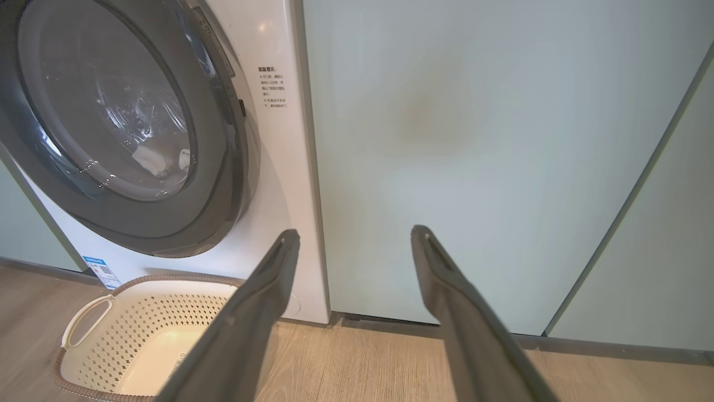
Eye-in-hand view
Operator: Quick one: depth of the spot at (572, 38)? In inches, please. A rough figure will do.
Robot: 10 in.
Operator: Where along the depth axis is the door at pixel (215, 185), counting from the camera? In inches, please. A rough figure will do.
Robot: 15 in.
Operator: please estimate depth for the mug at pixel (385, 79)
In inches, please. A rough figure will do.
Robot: Not found.
